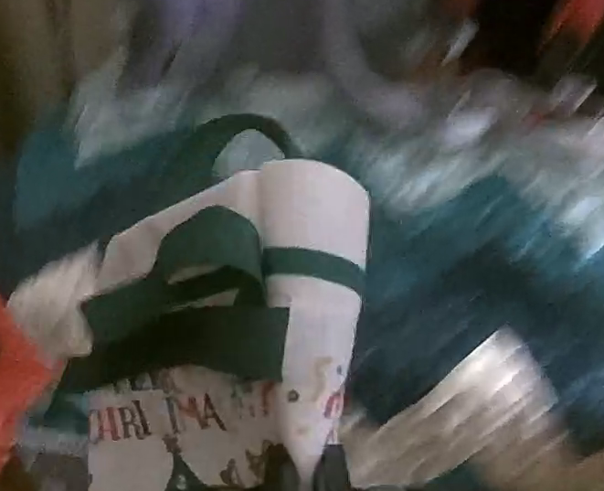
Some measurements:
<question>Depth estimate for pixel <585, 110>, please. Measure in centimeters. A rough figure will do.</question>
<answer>62 cm</answer>
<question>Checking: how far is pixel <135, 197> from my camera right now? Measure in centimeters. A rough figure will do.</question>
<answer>54 cm</answer>
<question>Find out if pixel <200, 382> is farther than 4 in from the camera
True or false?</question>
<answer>true</answer>
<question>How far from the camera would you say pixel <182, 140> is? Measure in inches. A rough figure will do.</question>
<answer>24 in</answer>
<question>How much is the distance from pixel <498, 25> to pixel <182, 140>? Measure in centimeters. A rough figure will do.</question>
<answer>32 cm</answer>
